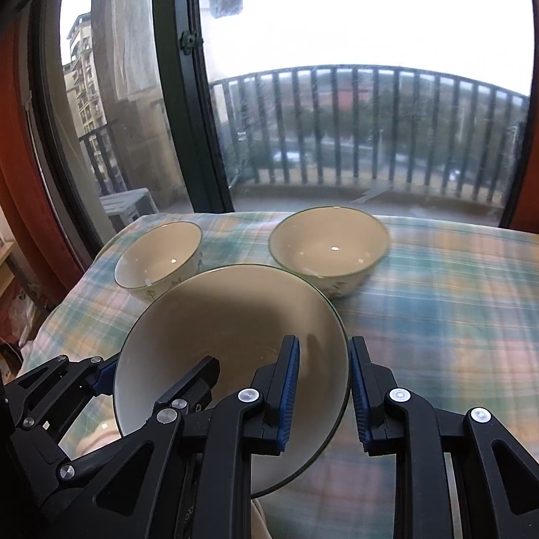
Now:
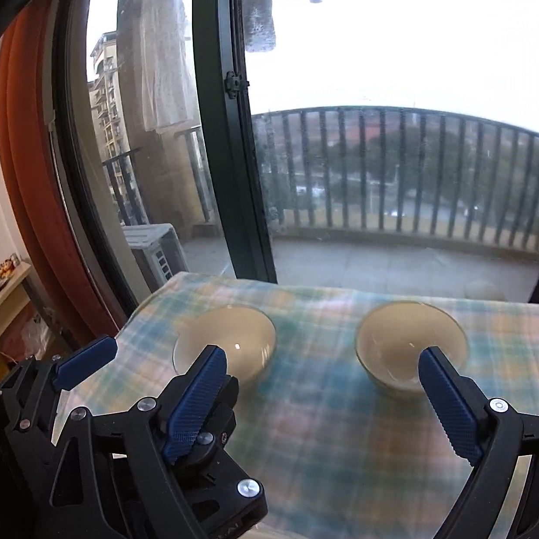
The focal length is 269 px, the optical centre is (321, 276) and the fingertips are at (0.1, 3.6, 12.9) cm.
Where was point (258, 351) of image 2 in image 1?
[186, 258]
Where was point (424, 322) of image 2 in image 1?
[347, 225]
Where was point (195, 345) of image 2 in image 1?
[138, 260]
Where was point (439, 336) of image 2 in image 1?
[363, 237]
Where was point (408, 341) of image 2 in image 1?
[331, 245]
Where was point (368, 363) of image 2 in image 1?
[285, 260]
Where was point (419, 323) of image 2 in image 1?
[342, 226]
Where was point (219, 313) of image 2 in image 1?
[161, 231]
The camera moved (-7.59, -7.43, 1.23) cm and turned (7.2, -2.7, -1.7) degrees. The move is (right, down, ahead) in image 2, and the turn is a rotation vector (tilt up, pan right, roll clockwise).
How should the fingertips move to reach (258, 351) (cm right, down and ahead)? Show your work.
Match in image 1: (186, 258)
Lens distortion: too large to triangulate
Depth by eye ≈ 31.2 cm
Right of the camera ≈ -7.6 cm
Down from the camera ≈ 9.1 cm
From the fingertips = (right, down, depth) − fingertips = (-7.6, 9.1, 31.2) − (0.1, 3.6, 12.9) = (-7.7, 5.5, 18.3) cm
Between the fingers? no
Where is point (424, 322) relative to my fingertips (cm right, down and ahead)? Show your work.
Match in image 1: (347, 225)
Lens distortion: too large to triangulate
Depth by eye ≈ 30.3 cm
Right of the camera ≈ 12.4 cm
Down from the camera ≈ 5.5 cm
From the fingertips = (right, down, depth) − fingertips = (12.4, 5.5, 30.3) − (0.1, 3.6, 12.9) = (12.3, 1.9, 17.4) cm
Between the fingers? no
